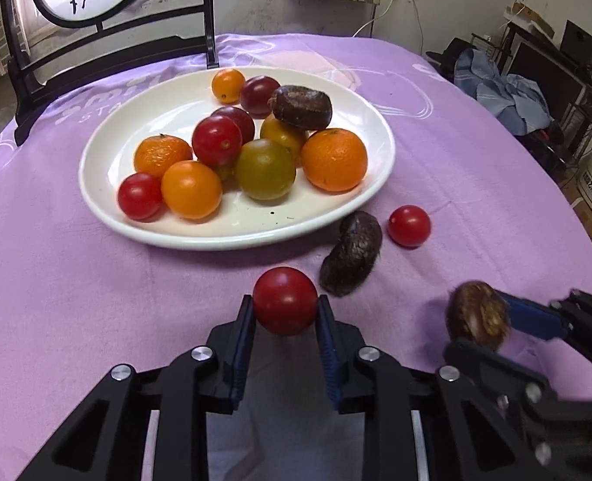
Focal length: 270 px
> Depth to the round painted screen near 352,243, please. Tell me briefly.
I can't find the round painted screen in this picture.
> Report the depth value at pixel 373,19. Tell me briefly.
Depth: 793 millimeters.
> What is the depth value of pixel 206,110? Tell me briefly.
Its depth is about 243 millimeters.
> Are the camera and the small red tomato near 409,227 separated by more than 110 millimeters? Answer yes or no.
Yes
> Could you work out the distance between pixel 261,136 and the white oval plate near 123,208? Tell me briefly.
Straight line: 108 millimeters.
